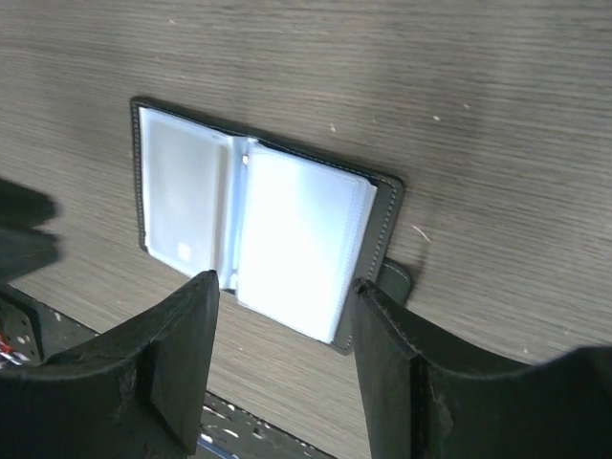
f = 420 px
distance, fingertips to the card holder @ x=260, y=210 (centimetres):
6.9
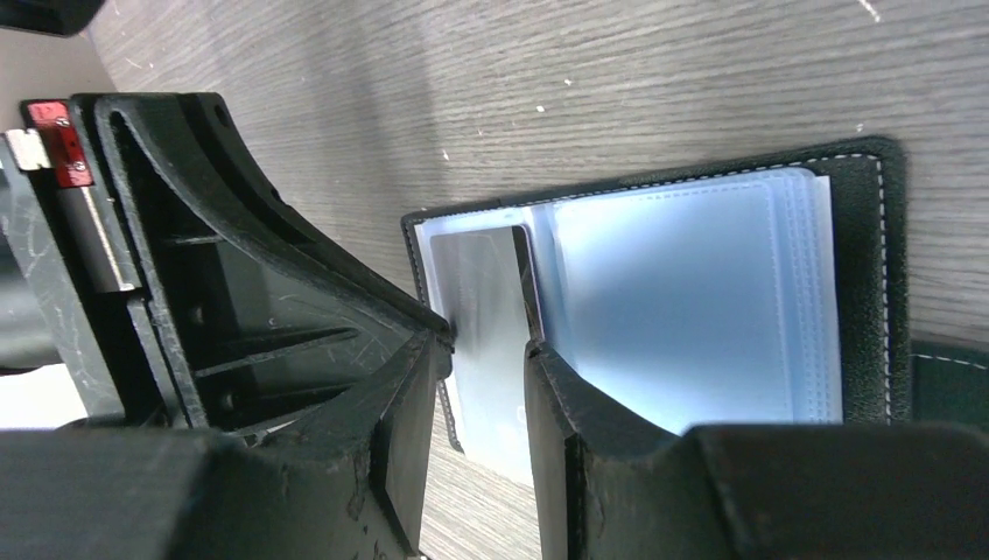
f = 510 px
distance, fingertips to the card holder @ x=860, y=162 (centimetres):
10.1
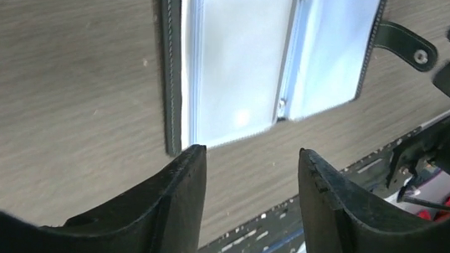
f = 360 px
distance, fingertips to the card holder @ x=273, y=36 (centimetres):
7.4
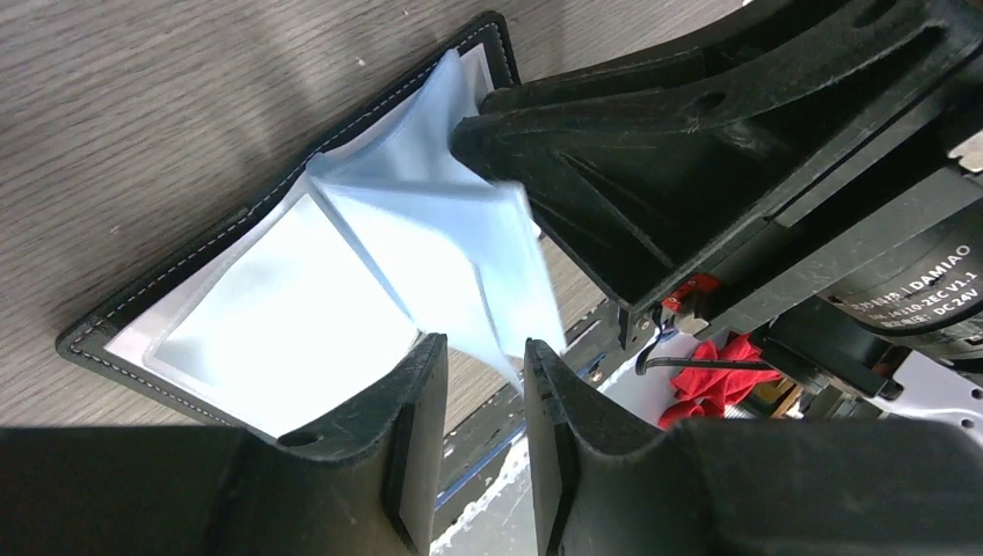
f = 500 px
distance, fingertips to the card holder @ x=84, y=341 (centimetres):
10.6
